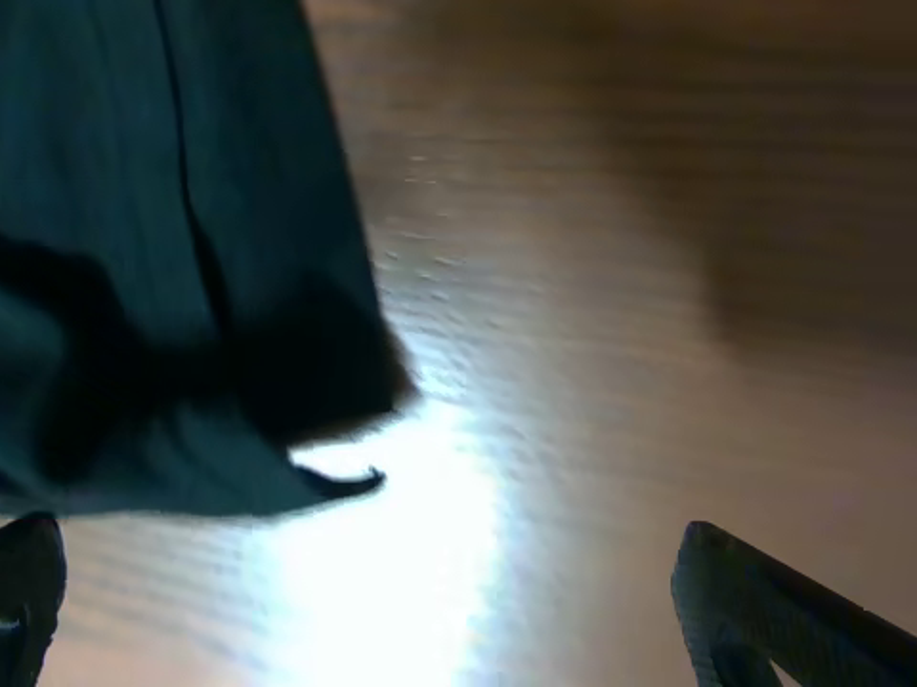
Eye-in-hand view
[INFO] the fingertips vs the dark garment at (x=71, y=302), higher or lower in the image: lower
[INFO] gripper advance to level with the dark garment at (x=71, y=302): 6.8 cm
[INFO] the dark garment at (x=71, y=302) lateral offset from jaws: 7.2 cm to the left
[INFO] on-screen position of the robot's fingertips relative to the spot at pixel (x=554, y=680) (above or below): above
